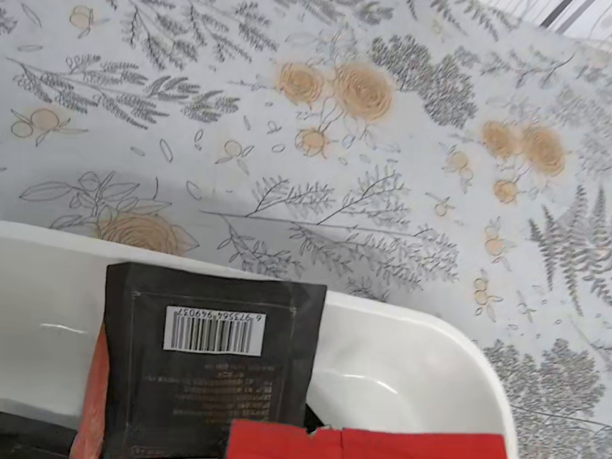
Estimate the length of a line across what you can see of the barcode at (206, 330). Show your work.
Physical size ~ 3.5 cm
Endpoints: (165, 327), (263, 336)
Size in the image = sqrt((263 - 165)**2 + (336 - 327)**2) = 98 px
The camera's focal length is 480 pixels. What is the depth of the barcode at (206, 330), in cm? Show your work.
Depth = focal length * physical size / size in the image = 480 * 3.5 / 98 = 17.1 cm
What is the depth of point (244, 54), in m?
0.287
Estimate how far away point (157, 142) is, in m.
0.252
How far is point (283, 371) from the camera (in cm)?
19.3
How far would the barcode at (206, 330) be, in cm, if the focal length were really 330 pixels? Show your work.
Depth = focal length * physical size / size in the image = 330 * 3.5 / 98 = 11.8 cm
